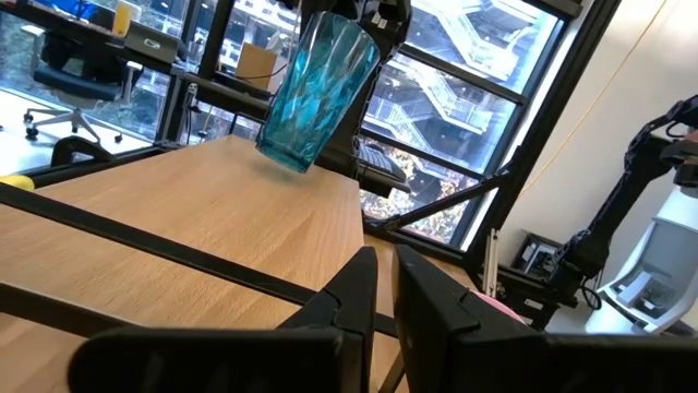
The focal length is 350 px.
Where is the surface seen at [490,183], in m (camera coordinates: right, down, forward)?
(0.296, -0.036, 0.755)

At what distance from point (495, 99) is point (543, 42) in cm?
63.7

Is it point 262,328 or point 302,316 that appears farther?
point 262,328

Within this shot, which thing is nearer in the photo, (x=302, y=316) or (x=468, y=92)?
(x=302, y=316)

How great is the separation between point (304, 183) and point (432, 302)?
0.351 m

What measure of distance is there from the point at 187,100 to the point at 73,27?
122.2 cm

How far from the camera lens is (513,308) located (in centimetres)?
83.7

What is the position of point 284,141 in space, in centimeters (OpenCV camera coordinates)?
(-7.7, -6.7, 40.1)

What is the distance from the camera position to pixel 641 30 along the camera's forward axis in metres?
3.022

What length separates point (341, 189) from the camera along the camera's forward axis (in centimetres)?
45.1

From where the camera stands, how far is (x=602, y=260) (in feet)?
2.639

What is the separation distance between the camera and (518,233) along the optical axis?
3.536m

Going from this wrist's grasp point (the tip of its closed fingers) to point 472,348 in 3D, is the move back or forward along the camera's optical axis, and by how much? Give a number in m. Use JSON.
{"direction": "back", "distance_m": 0.058}

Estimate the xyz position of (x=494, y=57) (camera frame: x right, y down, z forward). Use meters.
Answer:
(1.296, -1.303, 3.193)

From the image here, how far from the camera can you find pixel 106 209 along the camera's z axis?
7.73 inches

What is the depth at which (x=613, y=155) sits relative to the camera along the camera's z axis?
329.4 centimetres

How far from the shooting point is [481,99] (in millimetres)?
3287

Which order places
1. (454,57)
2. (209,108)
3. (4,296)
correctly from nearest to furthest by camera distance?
(4,296) → (209,108) → (454,57)

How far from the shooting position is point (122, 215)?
197 millimetres

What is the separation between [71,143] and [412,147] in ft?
9.799

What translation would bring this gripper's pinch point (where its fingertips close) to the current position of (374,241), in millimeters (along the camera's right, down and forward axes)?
(38, 70, 654)

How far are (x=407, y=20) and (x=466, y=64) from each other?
3089 mm

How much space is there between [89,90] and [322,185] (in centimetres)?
246.2

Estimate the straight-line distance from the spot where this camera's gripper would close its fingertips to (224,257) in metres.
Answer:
0.121

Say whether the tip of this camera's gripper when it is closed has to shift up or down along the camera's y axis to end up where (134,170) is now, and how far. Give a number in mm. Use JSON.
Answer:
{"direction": "up", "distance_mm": 41}

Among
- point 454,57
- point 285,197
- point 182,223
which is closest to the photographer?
point 182,223
